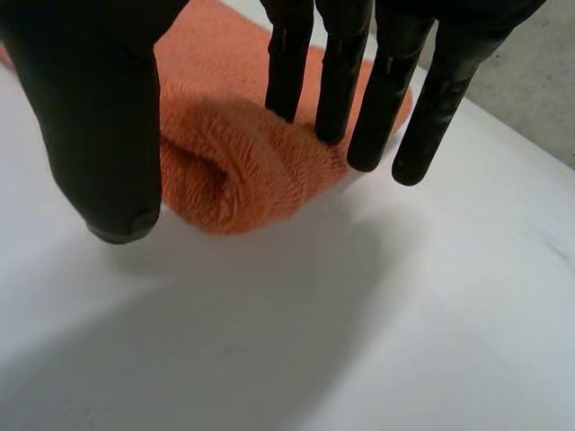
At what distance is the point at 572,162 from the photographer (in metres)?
0.54

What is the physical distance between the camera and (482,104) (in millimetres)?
598

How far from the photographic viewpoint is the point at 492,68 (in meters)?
0.58

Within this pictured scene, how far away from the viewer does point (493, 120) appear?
0.56 m

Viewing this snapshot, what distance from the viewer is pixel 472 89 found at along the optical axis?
601mm

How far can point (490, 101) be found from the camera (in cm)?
59.1

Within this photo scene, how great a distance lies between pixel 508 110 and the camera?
57.8 centimetres
